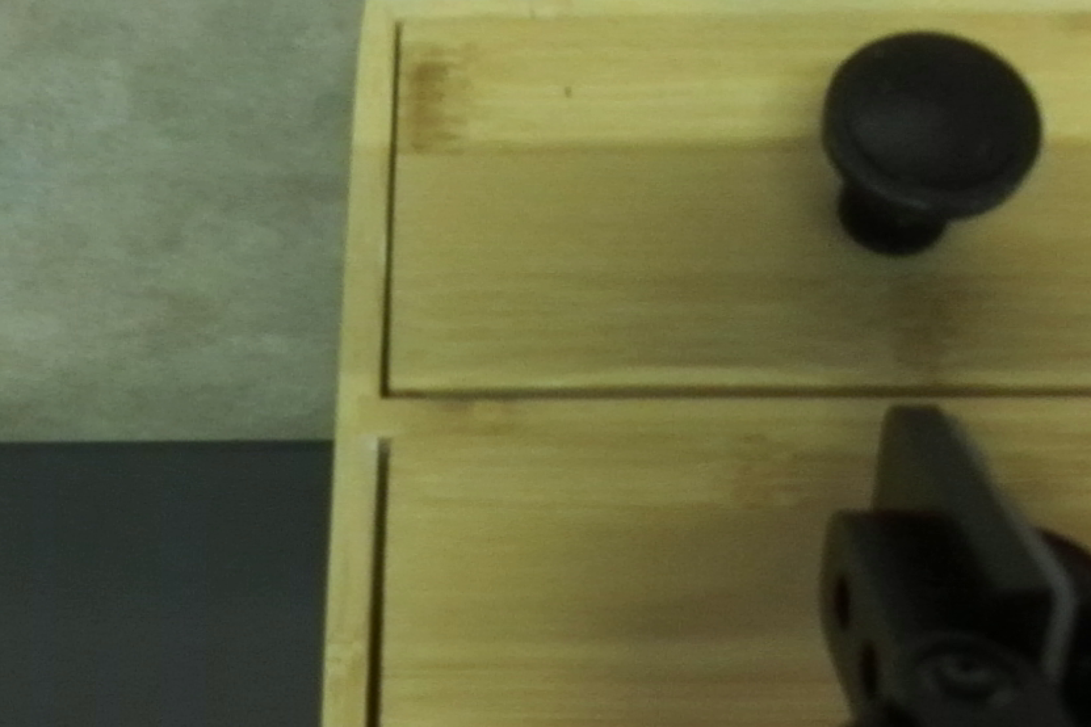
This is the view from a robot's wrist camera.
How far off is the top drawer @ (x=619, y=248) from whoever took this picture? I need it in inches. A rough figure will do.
8 inches or so.
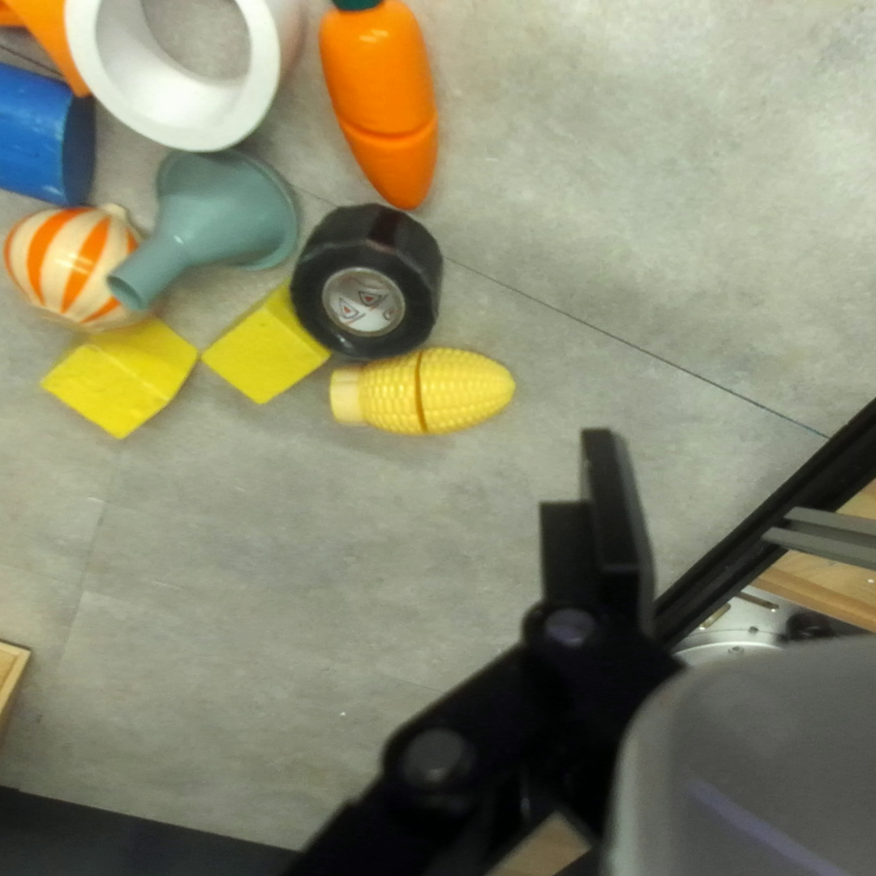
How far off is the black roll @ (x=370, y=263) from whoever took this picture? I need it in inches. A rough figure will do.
13 inches or so.
